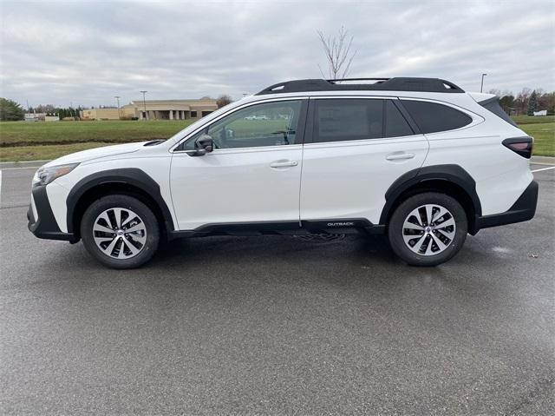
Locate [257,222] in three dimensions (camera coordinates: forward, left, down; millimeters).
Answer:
(3926, 214, 155)

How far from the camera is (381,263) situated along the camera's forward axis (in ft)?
13.8

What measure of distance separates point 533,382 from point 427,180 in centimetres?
206

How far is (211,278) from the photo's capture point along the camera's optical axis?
3.84 m

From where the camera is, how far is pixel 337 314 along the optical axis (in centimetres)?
314

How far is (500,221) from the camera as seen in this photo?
3971mm

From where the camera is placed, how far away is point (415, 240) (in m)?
4.03

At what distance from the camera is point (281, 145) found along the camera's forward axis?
12.7 ft

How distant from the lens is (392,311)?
10.5 feet

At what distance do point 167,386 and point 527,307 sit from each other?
118 inches

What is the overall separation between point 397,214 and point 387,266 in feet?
1.96

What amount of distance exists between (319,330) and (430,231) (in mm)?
1845

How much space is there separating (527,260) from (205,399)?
12.8ft

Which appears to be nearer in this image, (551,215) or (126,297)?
(126,297)

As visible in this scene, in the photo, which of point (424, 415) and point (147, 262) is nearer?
point (424, 415)

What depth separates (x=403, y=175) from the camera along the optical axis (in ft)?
12.6

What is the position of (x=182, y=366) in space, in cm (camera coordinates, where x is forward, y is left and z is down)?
(250, 64, 106)

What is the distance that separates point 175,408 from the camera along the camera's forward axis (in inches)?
84.4

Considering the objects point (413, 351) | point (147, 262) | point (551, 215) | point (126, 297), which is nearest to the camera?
point (413, 351)

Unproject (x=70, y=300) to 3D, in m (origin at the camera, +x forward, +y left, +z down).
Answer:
(3.39, 1.88, 0.83)

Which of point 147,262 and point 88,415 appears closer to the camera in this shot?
point 88,415

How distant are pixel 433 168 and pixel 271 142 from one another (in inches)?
66.0

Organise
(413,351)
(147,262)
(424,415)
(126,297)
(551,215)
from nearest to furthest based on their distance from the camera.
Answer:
1. (424,415)
2. (413,351)
3. (126,297)
4. (147,262)
5. (551,215)
